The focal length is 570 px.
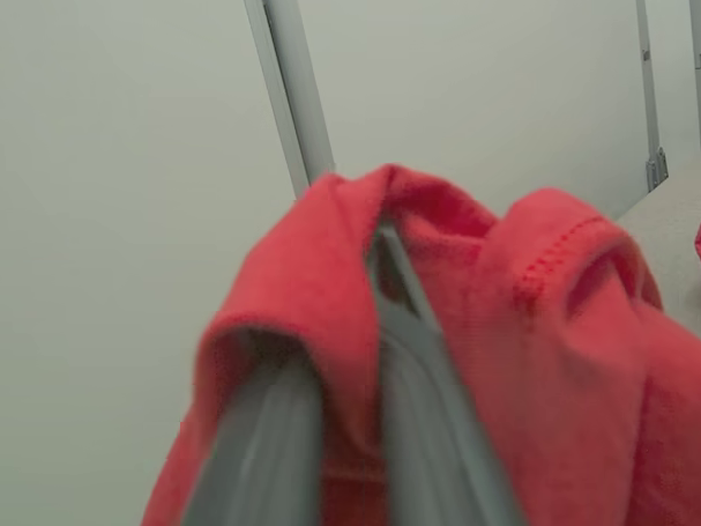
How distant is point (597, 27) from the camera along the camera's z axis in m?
1.223

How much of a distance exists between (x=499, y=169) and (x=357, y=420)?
3.373ft

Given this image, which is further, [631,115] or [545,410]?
[631,115]

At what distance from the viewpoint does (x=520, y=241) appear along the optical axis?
0.306ft

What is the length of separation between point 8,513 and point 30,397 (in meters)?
0.113

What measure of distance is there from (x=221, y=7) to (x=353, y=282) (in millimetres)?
647

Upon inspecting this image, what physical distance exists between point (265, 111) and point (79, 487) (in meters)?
0.460

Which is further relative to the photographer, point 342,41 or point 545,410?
point 342,41

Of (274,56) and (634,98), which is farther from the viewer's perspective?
(634,98)

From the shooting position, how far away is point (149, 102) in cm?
59.2

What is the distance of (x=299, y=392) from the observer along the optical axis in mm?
66

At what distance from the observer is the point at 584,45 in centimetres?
119.7

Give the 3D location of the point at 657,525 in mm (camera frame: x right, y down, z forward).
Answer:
(47, 40, 88)

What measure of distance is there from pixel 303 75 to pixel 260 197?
0.171 metres

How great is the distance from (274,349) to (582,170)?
133.0 centimetres

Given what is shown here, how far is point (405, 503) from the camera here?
58mm

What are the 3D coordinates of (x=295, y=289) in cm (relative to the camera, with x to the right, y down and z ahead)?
(-0.7, 0.3, 7.0)

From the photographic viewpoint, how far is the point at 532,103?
1.087 meters

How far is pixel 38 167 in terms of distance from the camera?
0.533 meters

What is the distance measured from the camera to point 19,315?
0.545 metres

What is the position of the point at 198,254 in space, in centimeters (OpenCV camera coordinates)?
(-17.5, -1.1, 66.1)

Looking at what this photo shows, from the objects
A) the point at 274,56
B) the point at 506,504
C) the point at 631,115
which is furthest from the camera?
the point at 631,115

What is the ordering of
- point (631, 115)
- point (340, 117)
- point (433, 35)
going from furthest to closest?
point (631, 115)
point (433, 35)
point (340, 117)
